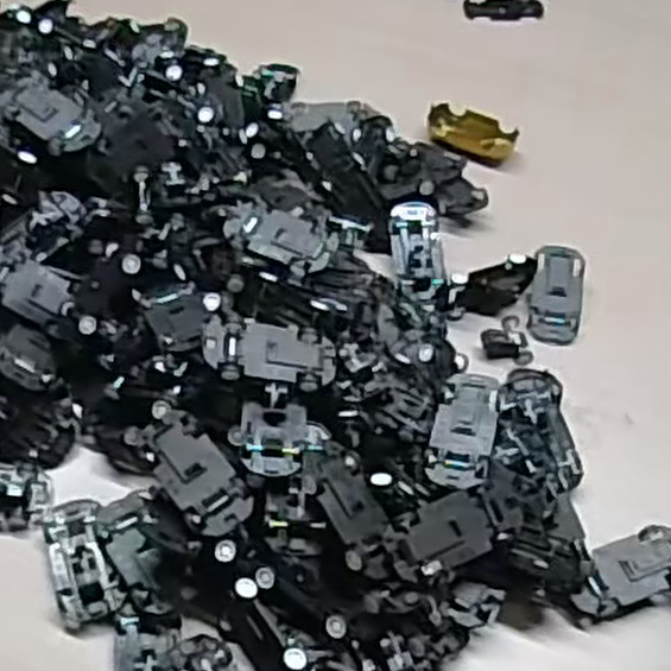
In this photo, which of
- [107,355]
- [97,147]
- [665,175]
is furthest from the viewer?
[665,175]

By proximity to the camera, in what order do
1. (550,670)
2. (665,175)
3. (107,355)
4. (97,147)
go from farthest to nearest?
(665,175)
(97,147)
(107,355)
(550,670)

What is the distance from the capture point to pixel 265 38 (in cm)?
74.9

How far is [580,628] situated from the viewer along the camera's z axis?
1.424 ft

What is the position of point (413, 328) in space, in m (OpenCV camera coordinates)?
(0.045, -0.004, 0.531)

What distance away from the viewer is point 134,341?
18.60 inches

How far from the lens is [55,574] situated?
430 millimetres

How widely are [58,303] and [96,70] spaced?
7.26 inches

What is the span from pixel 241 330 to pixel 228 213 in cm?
10.8

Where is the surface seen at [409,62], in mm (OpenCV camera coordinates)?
(56, -209, 728)

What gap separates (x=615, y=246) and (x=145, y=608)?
383 millimetres

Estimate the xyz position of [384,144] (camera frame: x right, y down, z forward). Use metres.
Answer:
(0.032, -0.124, 0.616)

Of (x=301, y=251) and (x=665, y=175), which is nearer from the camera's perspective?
(x=301, y=251)

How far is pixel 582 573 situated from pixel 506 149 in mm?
333

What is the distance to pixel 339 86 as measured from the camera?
703mm

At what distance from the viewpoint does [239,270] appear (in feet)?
1.670

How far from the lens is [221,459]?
42.4 cm

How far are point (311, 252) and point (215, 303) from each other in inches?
2.55

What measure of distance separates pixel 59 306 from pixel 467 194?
26.8 centimetres

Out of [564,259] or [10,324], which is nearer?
[10,324]

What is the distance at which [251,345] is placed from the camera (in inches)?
17.71

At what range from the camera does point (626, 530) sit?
45.4cm
